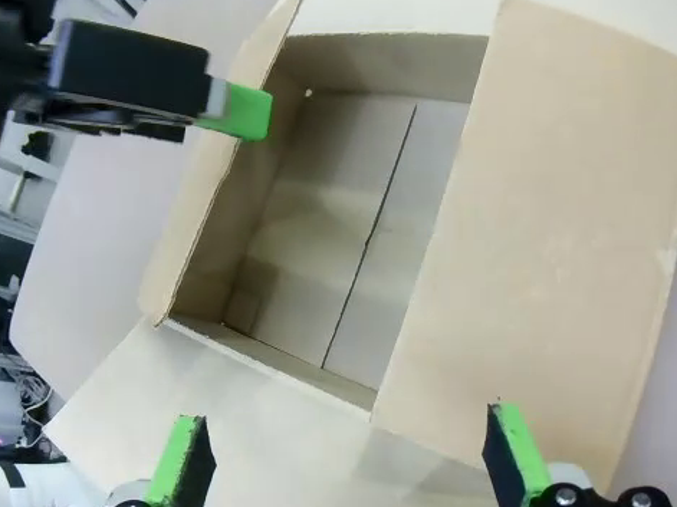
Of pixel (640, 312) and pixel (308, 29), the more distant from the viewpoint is pixel (308, 29).
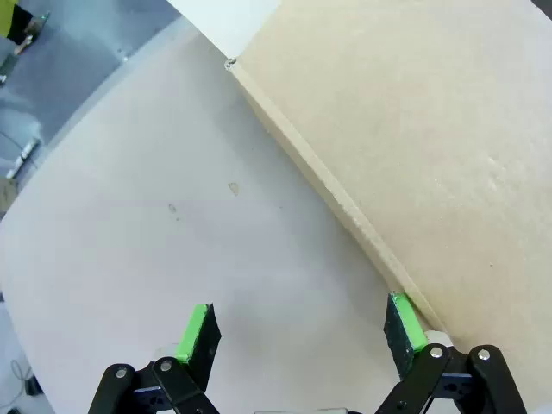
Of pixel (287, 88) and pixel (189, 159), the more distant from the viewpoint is pixel (189, 159).
